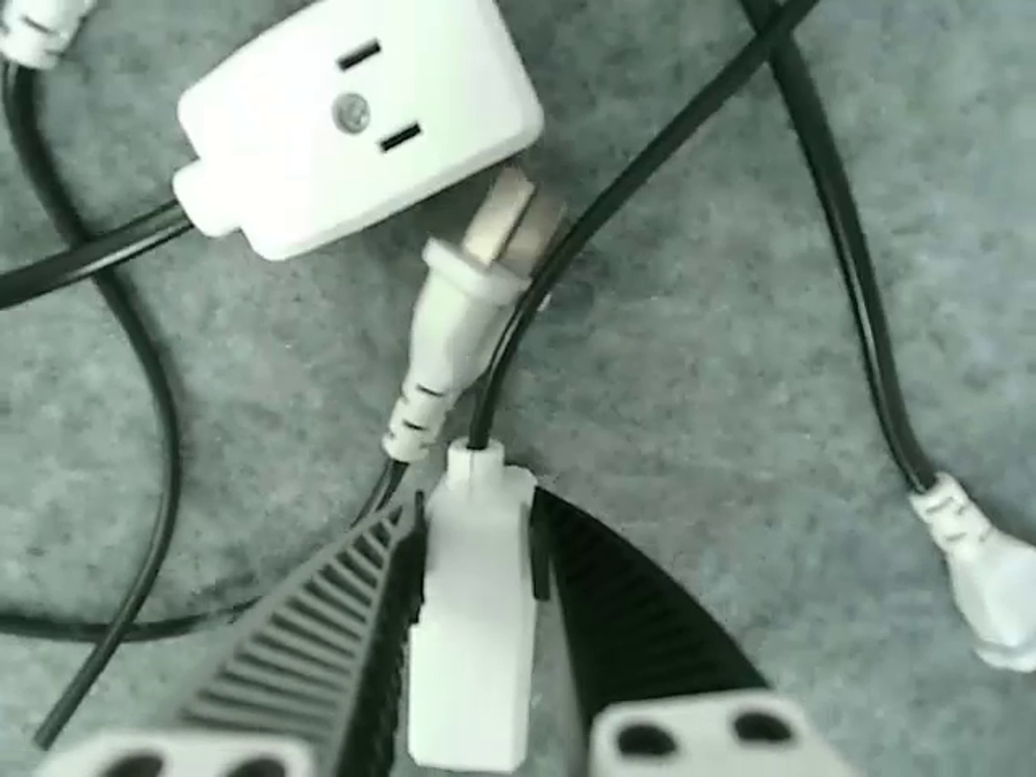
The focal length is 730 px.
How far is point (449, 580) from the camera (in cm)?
12.0
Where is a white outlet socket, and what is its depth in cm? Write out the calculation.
Location: (358, 122)
Edge pixels: (178, 196), (507, 32)
Size in the image = √((507 − 178)² + (196 − 32)²) = 368 px
True size ≈ 5.8 cm
Depth = focal length × true size ÷ size in the image = 730 × 5.8 ÷ 368 = 11.5 cm
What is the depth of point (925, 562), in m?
0.157
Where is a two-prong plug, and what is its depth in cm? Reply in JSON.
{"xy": [457, 316], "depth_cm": 11.9}
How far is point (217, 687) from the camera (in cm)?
8.1
